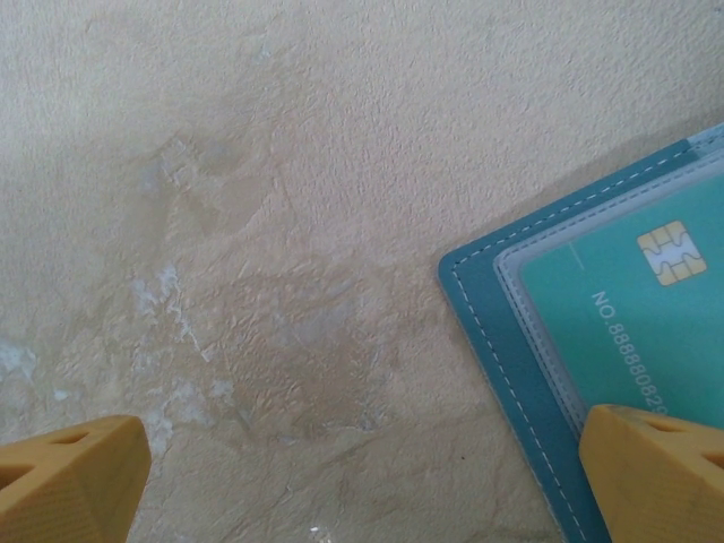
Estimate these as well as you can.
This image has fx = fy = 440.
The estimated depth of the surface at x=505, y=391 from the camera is 9.8 cm.
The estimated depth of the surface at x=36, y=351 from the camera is 12.2 cm.
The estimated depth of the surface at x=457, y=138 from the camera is 10.6 cm.
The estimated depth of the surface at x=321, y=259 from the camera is 11.0 cm.
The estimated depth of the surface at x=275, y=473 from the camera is 10.8 cm.
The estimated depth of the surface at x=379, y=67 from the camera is 11.1 cm.
